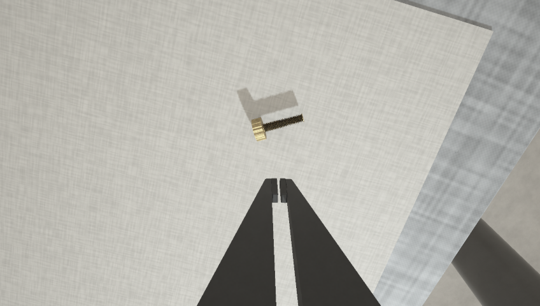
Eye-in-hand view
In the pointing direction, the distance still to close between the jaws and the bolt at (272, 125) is 8.7 centimeters.
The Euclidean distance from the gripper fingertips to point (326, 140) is 10.2 centimeters.
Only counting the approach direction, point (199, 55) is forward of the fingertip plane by 9.9 centimeters.
